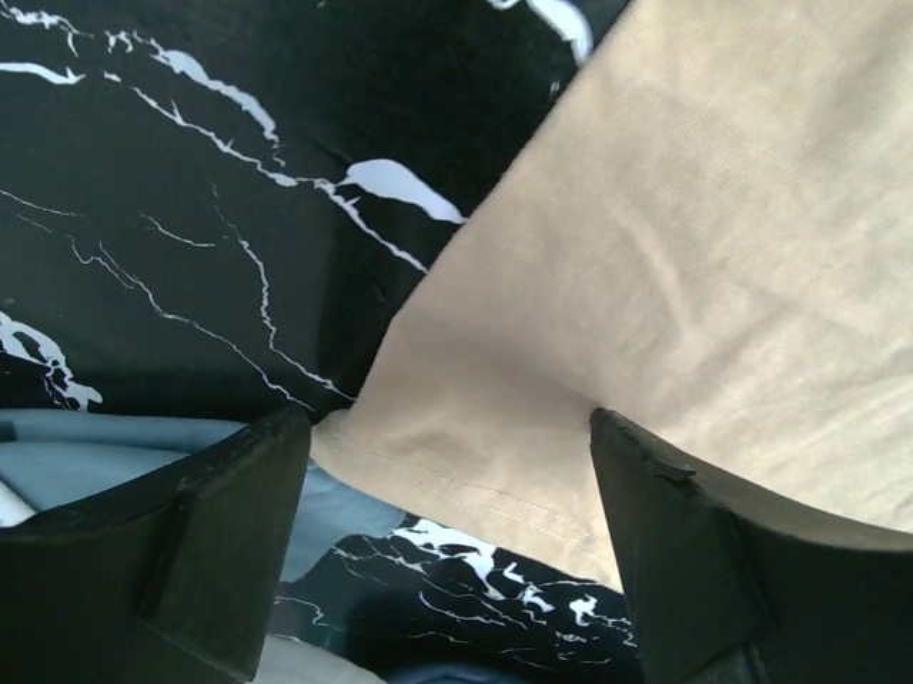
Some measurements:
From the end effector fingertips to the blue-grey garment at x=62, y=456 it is 4.5 inches.
